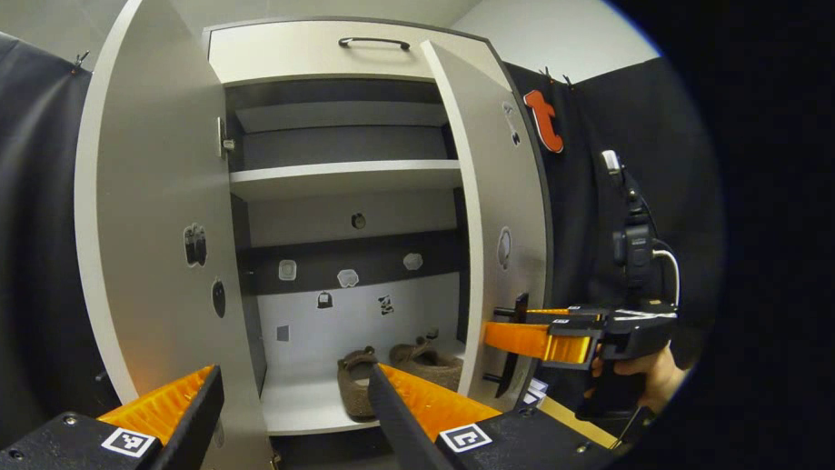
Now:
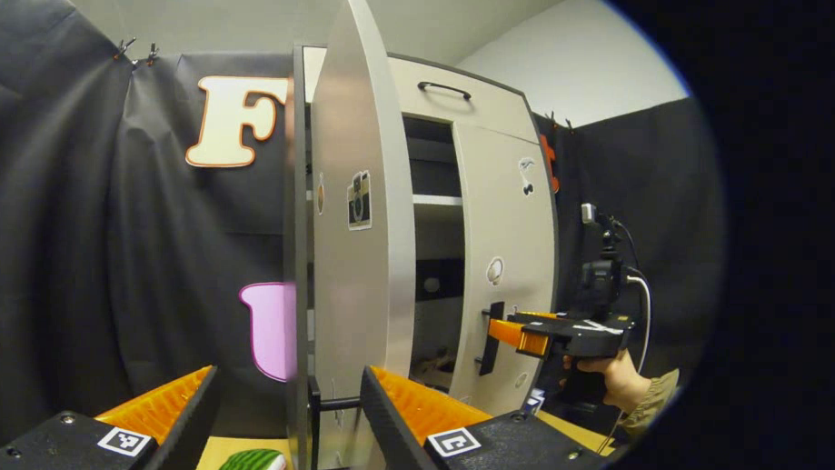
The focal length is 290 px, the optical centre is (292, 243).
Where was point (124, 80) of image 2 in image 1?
[83, 90]
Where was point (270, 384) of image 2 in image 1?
hidden
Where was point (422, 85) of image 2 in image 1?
[345, 42]
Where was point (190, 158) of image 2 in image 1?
hidden
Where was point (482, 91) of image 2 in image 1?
[430, 40]
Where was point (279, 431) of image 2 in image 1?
hidden
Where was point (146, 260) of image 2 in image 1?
hidden
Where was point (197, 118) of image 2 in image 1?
hidden
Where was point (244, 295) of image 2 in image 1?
hidden
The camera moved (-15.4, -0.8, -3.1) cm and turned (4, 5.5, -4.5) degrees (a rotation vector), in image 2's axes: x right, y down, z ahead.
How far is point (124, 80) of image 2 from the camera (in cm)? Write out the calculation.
In image 1: (83, 90)
Lens distortion: too large to triangulate
Depth by eye ≈ 58.7 cm
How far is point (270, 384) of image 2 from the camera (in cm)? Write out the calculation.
In image 1: hidden, so can't triangulate
Depth by eye ≈ 67.2 cm
